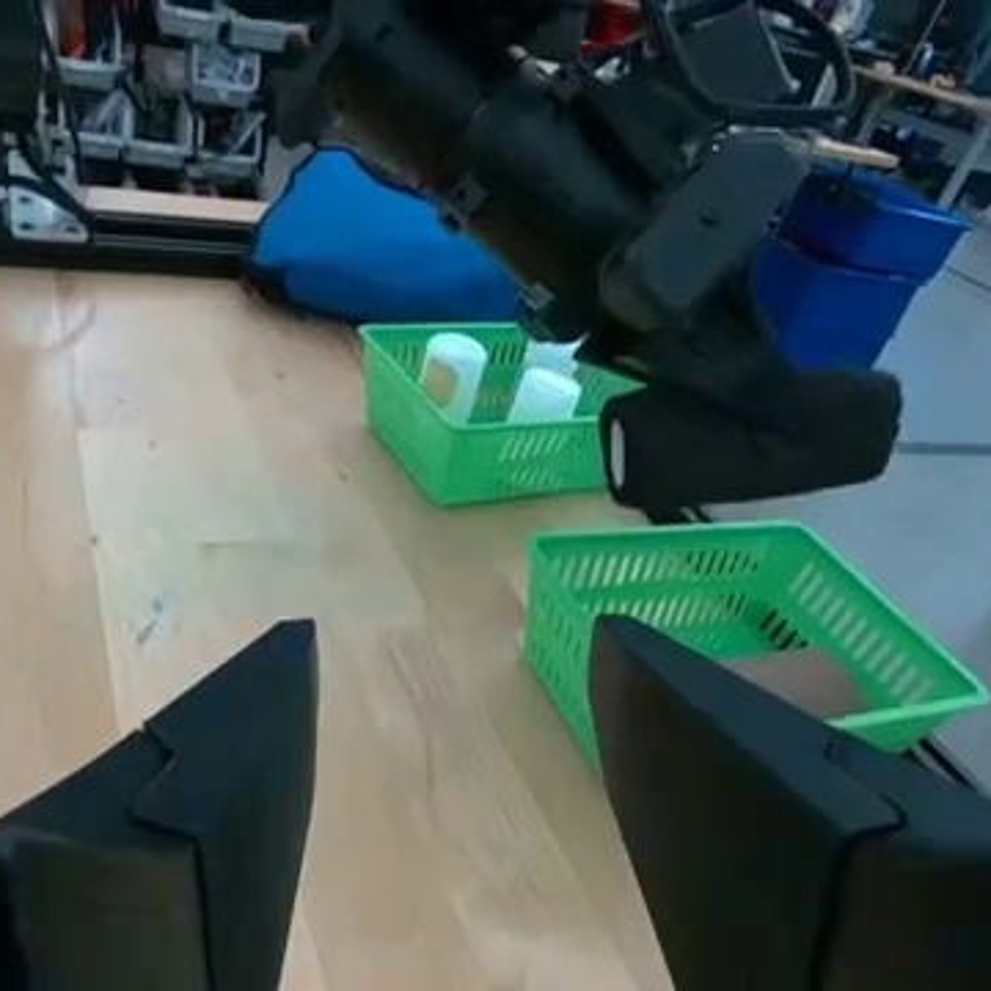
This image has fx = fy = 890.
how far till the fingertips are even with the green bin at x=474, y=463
0.333 m
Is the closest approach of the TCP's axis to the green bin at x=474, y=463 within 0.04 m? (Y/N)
N
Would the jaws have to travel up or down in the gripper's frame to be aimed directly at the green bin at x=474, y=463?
down
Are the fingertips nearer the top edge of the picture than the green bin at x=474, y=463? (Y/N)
N
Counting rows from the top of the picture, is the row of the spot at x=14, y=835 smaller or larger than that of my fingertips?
larger
